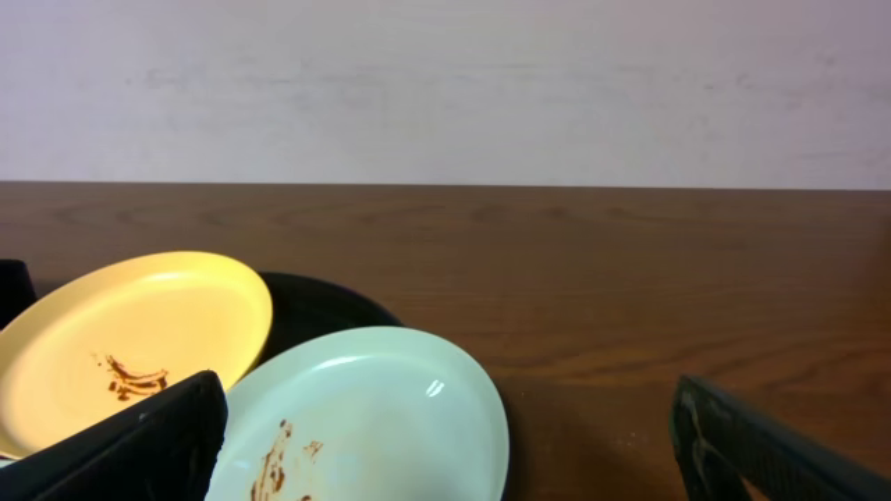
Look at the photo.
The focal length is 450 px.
**Question:** Where is the yellow plate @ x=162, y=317 left-right relative to the gripper fingers, and how far?
**Answer:** Left: 20.9 cm

**Question:** How far away from the viewer does the yellow plate sit?
**Answer:** Approximately 33.3 cm

